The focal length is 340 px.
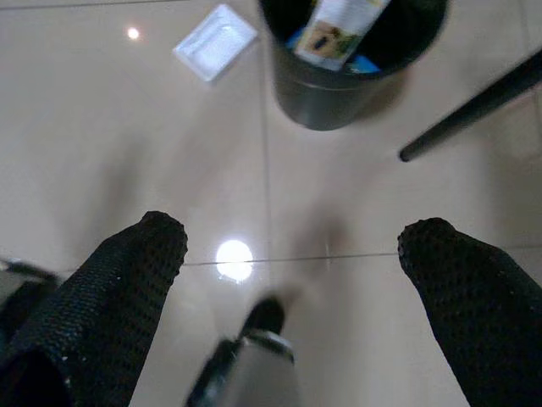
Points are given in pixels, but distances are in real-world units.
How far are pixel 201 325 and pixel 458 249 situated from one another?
0.63 meters

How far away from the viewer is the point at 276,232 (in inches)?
26.04

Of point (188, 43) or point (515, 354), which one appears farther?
point (188, 43)

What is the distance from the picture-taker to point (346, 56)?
0.61 metres

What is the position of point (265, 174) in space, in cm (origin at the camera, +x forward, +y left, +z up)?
(67.3, 0.6, 5.0)

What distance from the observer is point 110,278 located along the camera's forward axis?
0.217ft

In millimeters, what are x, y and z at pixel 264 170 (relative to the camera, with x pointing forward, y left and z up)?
(674, 7, 59)

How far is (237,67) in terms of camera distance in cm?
68.9

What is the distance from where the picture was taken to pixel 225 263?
655 millimetres

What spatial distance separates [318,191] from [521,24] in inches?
21.86

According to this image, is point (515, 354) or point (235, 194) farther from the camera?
point (235, 194)

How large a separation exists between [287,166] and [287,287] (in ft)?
0.77

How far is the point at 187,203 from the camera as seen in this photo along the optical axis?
0.67 meters

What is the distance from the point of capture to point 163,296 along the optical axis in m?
0.09

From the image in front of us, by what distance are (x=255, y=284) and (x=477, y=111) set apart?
1.502 ft

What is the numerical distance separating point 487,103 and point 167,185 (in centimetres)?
54.2

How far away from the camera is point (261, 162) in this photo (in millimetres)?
675

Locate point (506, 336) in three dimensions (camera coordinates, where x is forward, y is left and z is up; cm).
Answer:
(6.4, -4.6, -2.6)

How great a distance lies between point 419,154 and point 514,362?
617mm

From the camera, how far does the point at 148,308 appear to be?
7.6cm

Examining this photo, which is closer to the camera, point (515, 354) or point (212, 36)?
point (515, 354)
